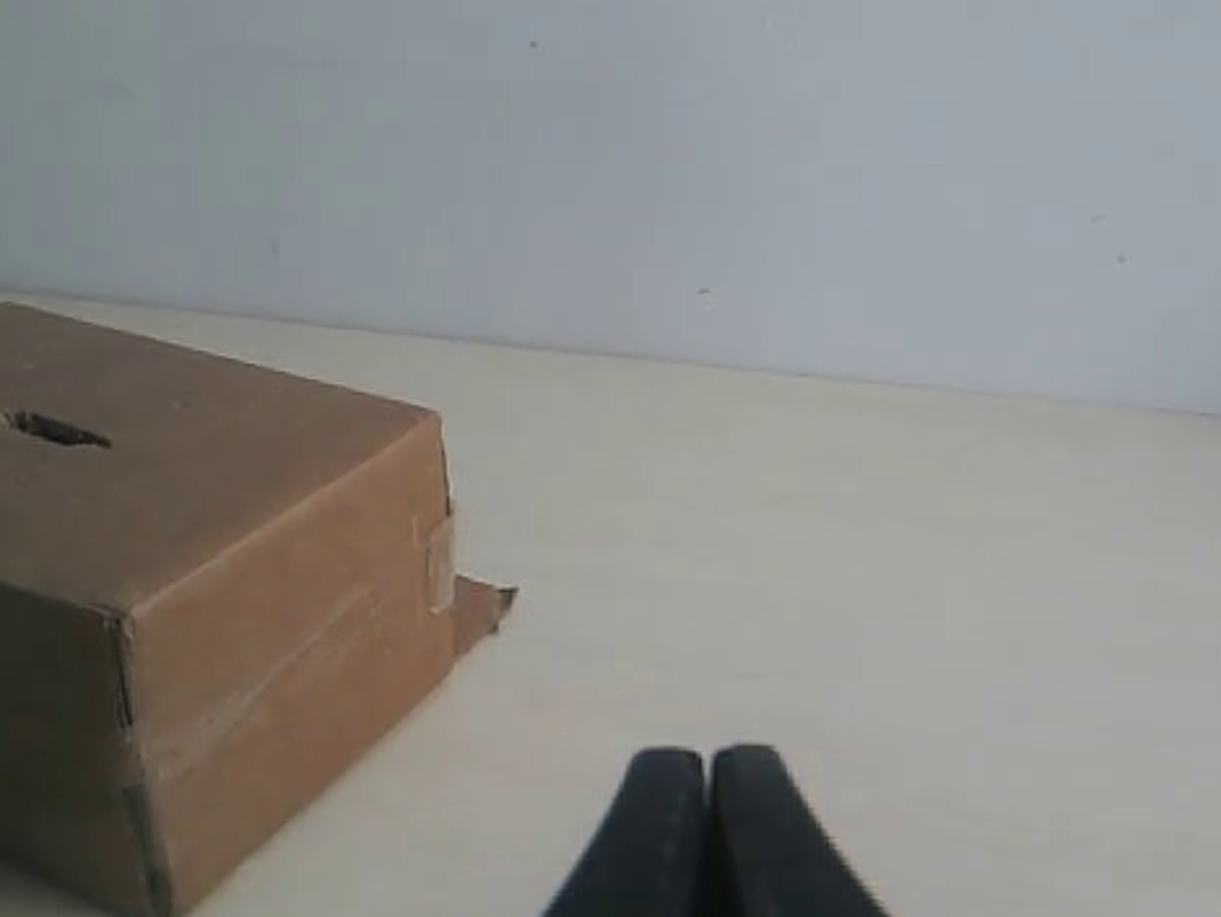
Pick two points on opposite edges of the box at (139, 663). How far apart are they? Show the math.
True span ≈ 17.2 cm
Endpoints: (81, 892), (218, 359)
Span in pixels = √((218 − 81)² + (892 − 359)²) = 550 px
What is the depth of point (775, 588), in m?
0.520
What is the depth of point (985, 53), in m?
0.591
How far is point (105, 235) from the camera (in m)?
0.737
